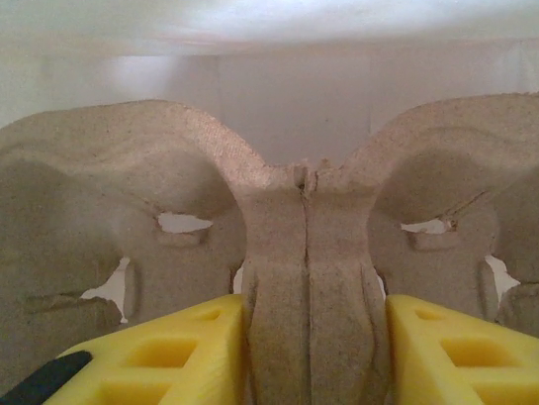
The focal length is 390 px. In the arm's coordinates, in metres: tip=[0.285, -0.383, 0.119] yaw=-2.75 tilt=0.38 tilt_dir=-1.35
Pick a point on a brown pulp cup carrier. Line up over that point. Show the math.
Brown pulp cup carrier: at (307, 227)
Going straight down, the gripper lands at: (316, 312)
Error right in the image ≈ -0.002 m
Error up in the image ≈ 0.024 m
Image right, in the arm's axes = (cos(yaw), sin(yaw)) = (cos(-2.75), sin(-2.75)) = (-0.924, -0.382)
Image up, in the arm's axes = (-sin(yaw), cos(yaw)) = (0.382, -0.924)
Move = error right × image right + error up × image up = -0.002 × (-0.924, -0.382) + 0.024 × (0.382, -0.924) = (0.011, -0.021) m
Target = tip + move = (0.285, -0.383) + (0.011, -0.021) = (0.296, -0.404) m
Distance to move = √(0.011² + (-0.021)²) = 0.024 m
Already lined up (within 0.02 m)? 0.024 ≥ 0.02, so no
